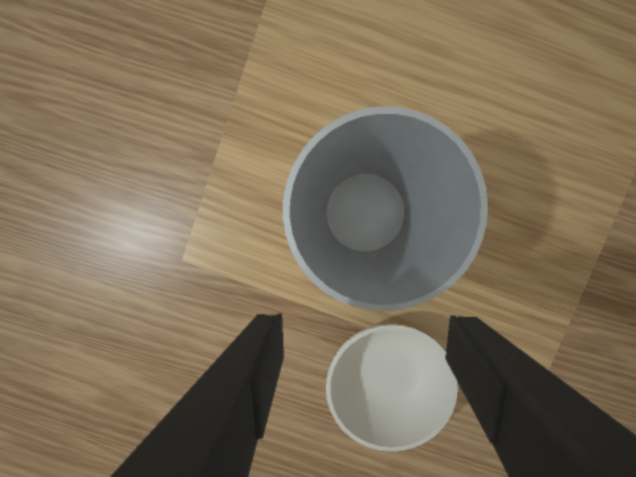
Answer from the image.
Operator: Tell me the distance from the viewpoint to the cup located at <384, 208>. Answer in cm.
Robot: About 22.4 centimetres
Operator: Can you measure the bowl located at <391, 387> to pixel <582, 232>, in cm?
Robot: About 18.3 centimetres
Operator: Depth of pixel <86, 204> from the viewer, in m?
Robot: About 0.244 metres
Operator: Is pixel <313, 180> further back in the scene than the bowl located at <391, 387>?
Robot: Nope
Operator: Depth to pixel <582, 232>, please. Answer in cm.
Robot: About 22.0 centimetres
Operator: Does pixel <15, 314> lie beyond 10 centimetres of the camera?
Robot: Yep
